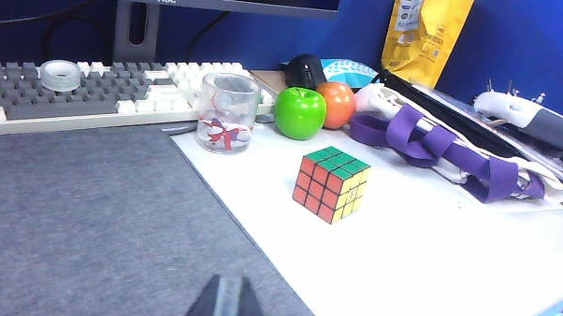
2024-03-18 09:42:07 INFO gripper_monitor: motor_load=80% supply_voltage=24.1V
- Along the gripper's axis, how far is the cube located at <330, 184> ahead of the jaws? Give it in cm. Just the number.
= 29.0
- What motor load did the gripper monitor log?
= The logged motor load was 80%.
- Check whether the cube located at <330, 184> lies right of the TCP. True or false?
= true
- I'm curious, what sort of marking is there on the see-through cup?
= A red design
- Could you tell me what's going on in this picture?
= A desk holds a keyboard, a clear cup, a green and an orange-red fruit, a puzzle cube, a purple strap and a yellow bag, in front of a blue backdrop.
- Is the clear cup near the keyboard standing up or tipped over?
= Standing upright
